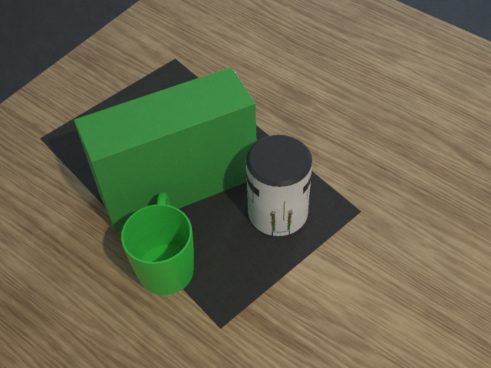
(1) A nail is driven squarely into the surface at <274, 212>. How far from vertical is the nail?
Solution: 90 deg.
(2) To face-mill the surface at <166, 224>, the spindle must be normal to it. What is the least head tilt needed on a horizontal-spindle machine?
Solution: 3 deg.
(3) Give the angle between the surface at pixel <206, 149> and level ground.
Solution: 90 deg.
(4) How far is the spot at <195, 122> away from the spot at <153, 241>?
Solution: 15.5 cm.
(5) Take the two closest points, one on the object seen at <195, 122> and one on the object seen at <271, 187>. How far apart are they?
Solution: 2.3 cm.
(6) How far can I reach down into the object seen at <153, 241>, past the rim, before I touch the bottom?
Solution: 7.5 cm.
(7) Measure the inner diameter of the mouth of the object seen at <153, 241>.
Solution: 7.1 cm.
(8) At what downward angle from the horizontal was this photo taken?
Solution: 53 deg.
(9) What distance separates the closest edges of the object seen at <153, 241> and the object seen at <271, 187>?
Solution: 8.0 cm.
